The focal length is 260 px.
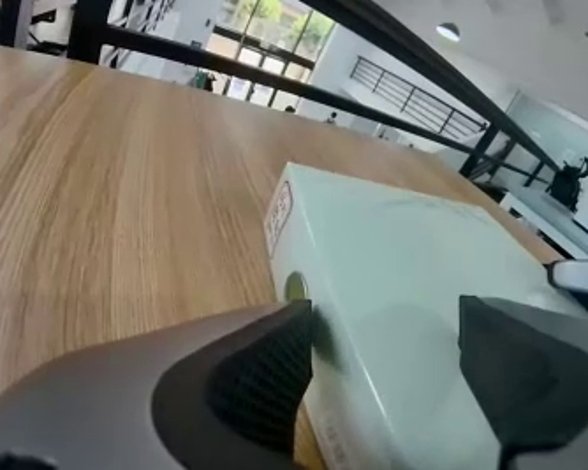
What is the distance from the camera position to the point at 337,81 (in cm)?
789.0

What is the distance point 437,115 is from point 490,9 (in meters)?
3.003

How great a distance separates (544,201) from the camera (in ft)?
3.312

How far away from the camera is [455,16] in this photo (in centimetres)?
430.6

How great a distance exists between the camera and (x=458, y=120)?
5170 mm

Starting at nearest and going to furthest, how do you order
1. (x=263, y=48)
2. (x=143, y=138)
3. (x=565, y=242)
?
1. (x=143, y=138)
2. (x=565, y=242)
3. (x=263, y=48)

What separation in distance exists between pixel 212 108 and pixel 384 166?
301 millimetres

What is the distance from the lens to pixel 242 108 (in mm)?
413

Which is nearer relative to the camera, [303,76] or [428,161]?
[428,161]

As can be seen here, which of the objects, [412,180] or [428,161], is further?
[428,161]

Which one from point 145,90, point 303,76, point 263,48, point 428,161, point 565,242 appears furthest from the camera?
point 303,76

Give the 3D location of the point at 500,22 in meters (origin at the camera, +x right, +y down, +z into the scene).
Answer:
(4.321, -4.686, 3.434)

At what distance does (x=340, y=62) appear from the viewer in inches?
294.43

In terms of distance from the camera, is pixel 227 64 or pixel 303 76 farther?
pixel 303 76

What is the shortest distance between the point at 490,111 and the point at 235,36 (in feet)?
26.047

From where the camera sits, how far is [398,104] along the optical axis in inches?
254.90

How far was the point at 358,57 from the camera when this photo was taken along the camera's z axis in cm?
738.7

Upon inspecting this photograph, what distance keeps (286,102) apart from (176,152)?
9.118 meters

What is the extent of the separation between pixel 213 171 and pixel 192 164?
0.022 metres

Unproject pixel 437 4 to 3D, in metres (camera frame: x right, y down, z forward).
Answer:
(3.345, -5.986, 4.548)

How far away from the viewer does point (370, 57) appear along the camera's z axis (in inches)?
271.02

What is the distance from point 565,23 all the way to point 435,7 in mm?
3522

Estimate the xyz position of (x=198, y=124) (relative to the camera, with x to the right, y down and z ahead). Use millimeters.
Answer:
(-126, -131, 325)
